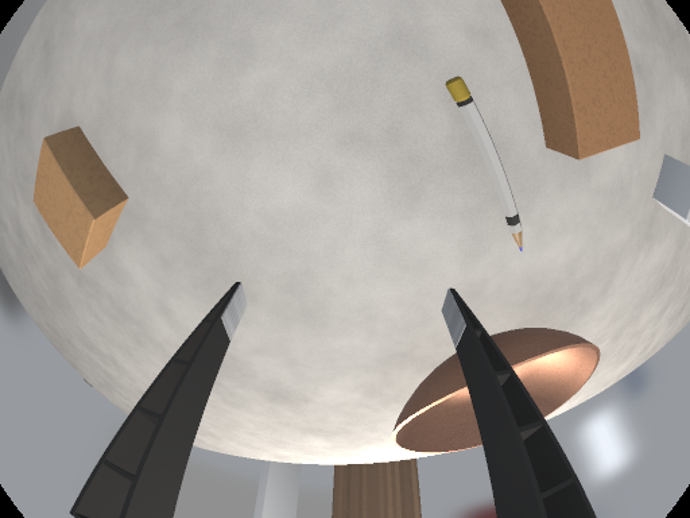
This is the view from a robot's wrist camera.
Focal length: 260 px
Operator: what is distance of the bowl seen at (457, 412) to the camera
(in inches) Format: JSON
Robot: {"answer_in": 7.2}
Operator: I need the actual distance from the pencil seen at (488, 154) to the bowl seen at (457, 412), not the on-screen one. (in inches) Format: JSON
Robot: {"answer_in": 8.1}
Operator: Checking: how far is the pencil seen at (488, 154) from my camera right now? (in inches) Format: JSON
Robot: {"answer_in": 3.2}
Operator: From the camera's point of view, is the box seen at (80, 196) or the spot at (353, 499) farther away? Format: JSON
Robot: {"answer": "spot at (353, 499)"}
Operator: Length of the straight line joining the box seen at (80, 196) and the spot at (297, 254)? (in inches) Format: JSON
Robot: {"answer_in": 4.5}
Operator: Which is nearest the camera out of the spot at (105, 333) and the spot at (297, 254)? Format: JSON
Robot: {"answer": "spot at (297, 254)"}
Operator: Pick the farther one: the spot at (367, 267) or the spot at (410, 378). Format: JSON
Robot: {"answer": "spot at (410, 378)"}
